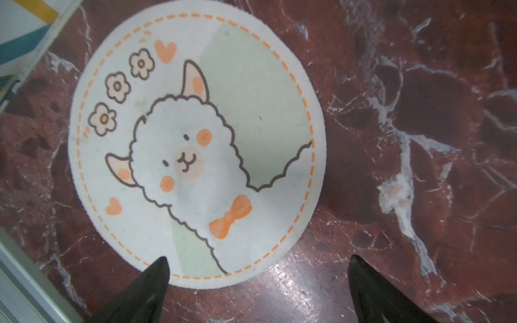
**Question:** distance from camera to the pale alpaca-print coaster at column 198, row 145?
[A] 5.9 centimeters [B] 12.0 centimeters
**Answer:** B

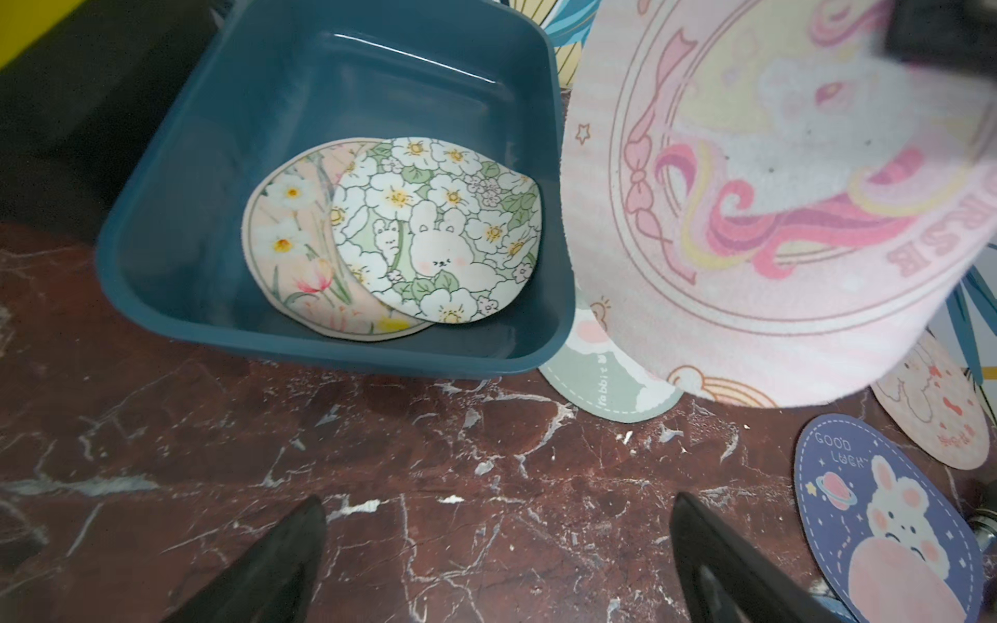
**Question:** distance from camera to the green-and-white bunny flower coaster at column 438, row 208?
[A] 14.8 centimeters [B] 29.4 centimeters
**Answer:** B

